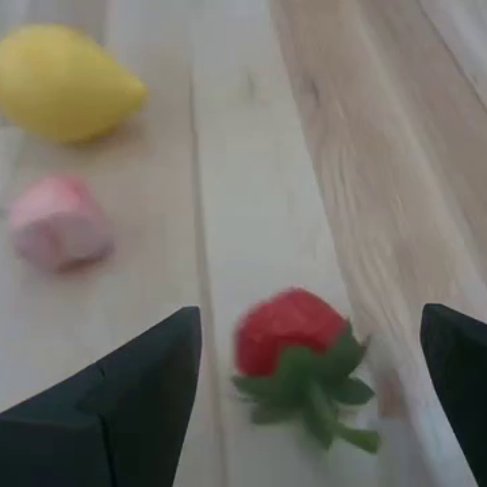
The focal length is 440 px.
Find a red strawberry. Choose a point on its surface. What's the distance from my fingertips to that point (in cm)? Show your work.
Where the fingertips would meet: at (314, 321), depth: about 10.9 cm
Red strawberry: at (294, 336), depth: about 10.4 cm
Ahead = object depth - fingertip depth = 10.4 - 10.9 = -0.5 cm
Right of the fingertips: about -0.5 cm
Down from the fingertips: about 0.3 cm
Distance = sqrt(ahead^2 + right^2 + down^2) = sqrt((-0.5)^2 + (-0.5)^2 + 0.3^2) = 0.8 cm
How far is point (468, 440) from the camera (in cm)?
8.6
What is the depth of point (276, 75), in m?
0.20
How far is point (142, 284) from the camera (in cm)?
14.8
